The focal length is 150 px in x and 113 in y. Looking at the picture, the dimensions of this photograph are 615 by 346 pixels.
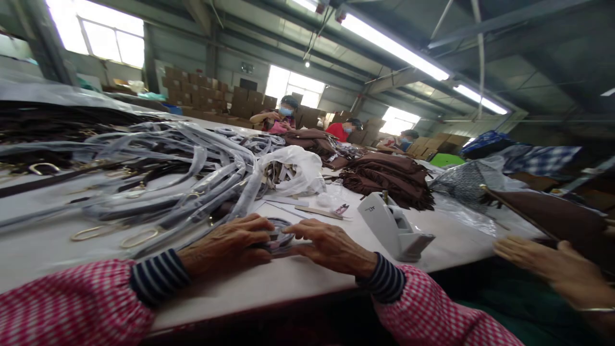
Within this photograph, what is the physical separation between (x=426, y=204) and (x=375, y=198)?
1.285 feet

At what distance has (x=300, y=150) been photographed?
1.702 ft

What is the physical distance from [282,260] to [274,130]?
1590 millimetres

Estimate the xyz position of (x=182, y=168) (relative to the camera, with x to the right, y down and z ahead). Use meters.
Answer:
(-0.390, -0.011, 0.462)

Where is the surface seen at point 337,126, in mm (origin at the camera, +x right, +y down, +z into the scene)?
(378, -779, 1959)

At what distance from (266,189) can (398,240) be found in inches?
14.96

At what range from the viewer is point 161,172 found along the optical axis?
0.430 m

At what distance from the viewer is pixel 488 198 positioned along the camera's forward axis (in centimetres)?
53.7

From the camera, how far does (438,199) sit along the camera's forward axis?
79.6cm

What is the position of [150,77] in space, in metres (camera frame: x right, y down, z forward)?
(-4.334, -3.417, 4.088)

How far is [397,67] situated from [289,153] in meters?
6.130

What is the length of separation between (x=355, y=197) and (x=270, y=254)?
41.5 cm

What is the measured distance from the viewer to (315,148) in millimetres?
1003

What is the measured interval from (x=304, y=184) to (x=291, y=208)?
0.344 ft

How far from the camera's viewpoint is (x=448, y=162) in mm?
2232

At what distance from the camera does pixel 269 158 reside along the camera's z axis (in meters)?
0.477

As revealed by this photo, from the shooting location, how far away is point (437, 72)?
1204mm

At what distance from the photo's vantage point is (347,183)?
65.7 cm
